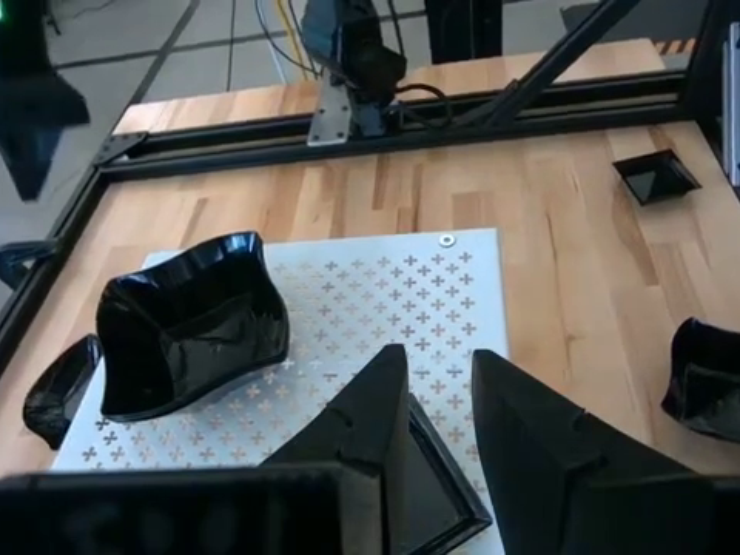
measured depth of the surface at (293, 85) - 28.9 inches
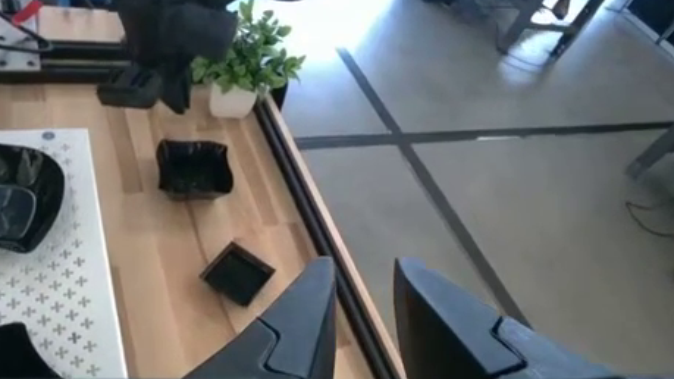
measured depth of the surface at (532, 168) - 99.4 inches
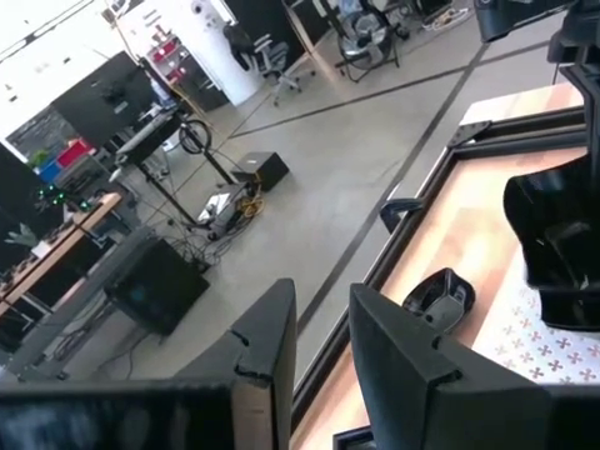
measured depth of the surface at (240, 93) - 219.0 inches
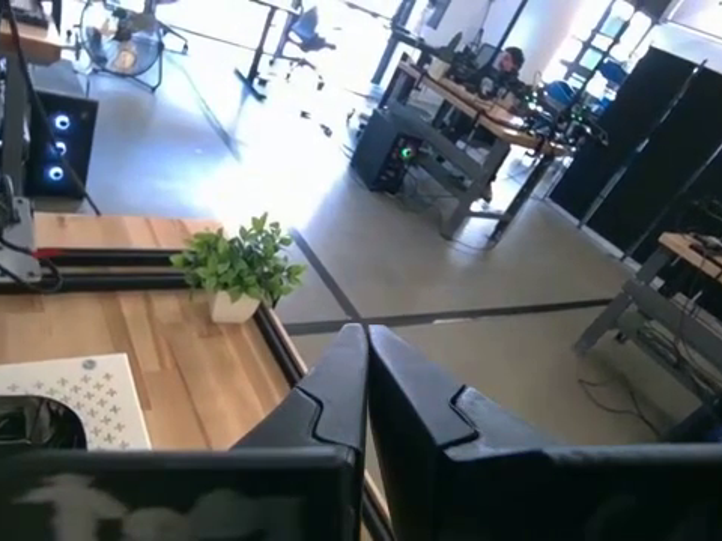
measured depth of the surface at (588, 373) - 112.7 inches
